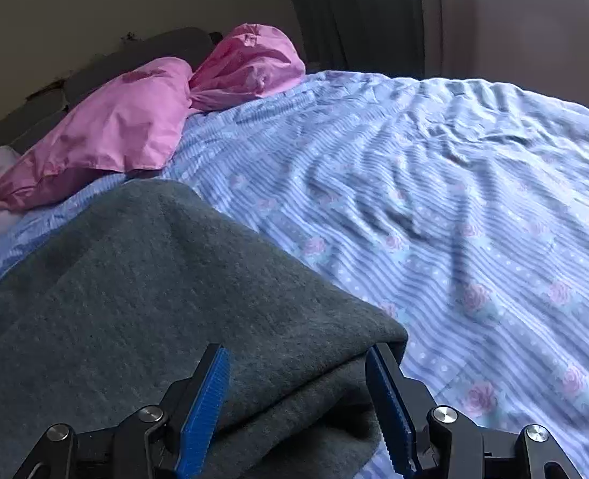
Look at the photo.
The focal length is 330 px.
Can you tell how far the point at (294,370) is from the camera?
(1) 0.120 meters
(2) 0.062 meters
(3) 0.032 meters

(1)

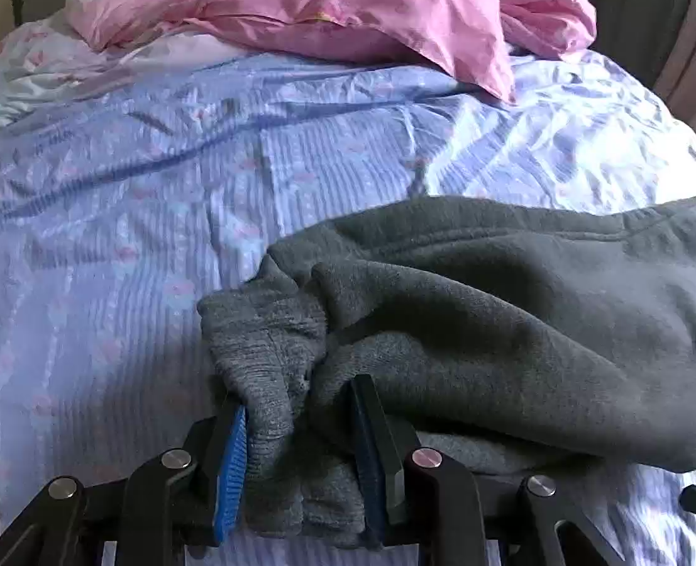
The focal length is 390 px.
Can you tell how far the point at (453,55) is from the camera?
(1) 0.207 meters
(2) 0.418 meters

(2)

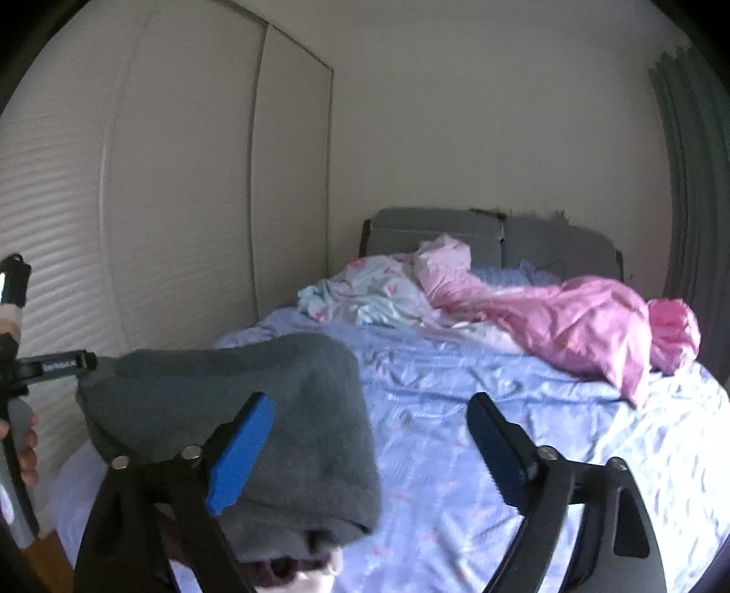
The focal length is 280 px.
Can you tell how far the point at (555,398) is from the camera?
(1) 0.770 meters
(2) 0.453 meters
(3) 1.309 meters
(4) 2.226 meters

(2)

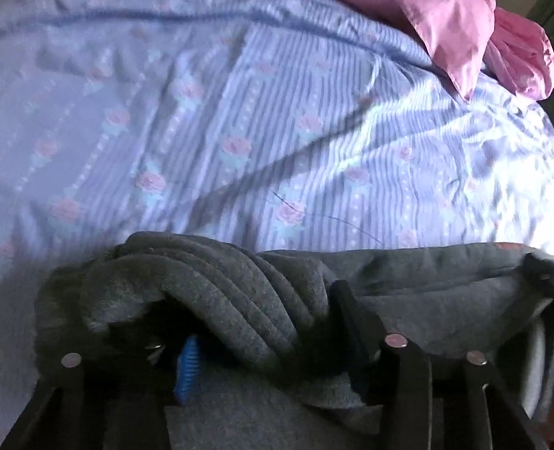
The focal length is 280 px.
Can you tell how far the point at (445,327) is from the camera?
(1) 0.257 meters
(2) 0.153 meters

(2)

